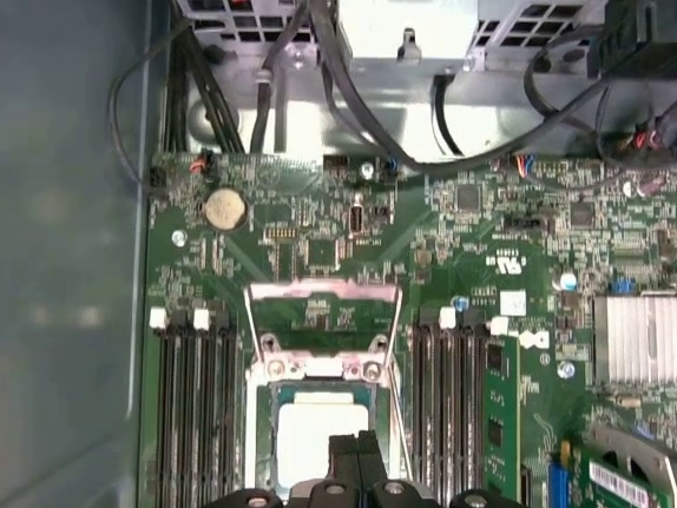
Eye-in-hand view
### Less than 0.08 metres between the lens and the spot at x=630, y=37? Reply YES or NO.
NO

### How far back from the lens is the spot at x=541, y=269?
23.8 centimetres

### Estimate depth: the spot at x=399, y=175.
24.0 centimetres

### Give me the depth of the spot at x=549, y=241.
23.9 centimetres

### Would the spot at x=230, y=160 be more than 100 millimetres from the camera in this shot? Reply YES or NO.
YES

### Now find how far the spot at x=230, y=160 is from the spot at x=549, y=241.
16.7 centimetres

